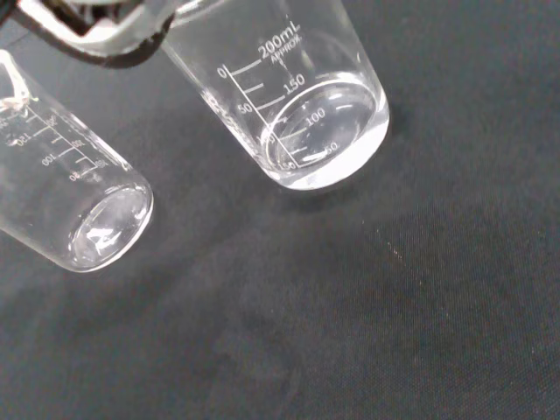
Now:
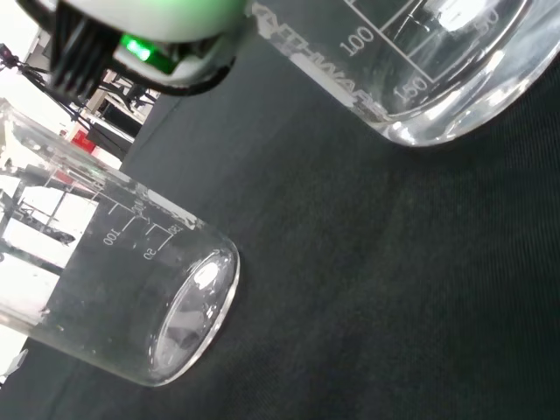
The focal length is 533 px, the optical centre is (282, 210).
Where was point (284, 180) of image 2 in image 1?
[191, 146]
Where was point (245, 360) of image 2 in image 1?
[160, 263]
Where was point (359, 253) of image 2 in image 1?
[245, 213]
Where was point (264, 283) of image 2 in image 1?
[174, 217]
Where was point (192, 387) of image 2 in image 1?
[114, 274]
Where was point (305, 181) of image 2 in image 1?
[209, 153]
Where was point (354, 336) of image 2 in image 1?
[239, 259]
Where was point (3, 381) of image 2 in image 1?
out of view
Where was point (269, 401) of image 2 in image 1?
[179, 287]
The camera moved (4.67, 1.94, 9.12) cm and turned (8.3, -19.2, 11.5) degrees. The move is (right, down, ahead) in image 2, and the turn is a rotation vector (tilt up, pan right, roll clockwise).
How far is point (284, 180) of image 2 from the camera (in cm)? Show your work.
Same point in image 1: (191, 146)
Lens distortion: small
Corrected for the turn = (191, 146) rotated by (-8.3, 19.2, -11.5) degrees = (367, 225)
Disparity in x = 367 - 284 = 83 px
Pixels from centre = 367 - 282 = 85 px
Depth = (focal length * move right - pixels from centre * move ahead) / disparity = (533 * 4.67 - 85 * 9.12) / 83 = (2489.11 - 775.2) / 83 = 1713.91 / 83 = 20.6 cm
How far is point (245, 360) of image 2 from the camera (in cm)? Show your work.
Same point in image 1: (160, 263)
Lens distortion: small
Corrected for the turn = (160, 263) rotated by (-8.3, 19.2, -11.5) degrees = (360, 347)
Disparity in x = 360 - 245 = 115 px
Pixels from centre = 360 - 282 = 78 px
Depth = (focal length * move right - pixels from centre * move ahead) / disparity = (533 * 4.67 - 78 * 9.12) / 115 = (2489.11 - 711.36) / 115 = 1777.75 / 115 = 15.5 cm
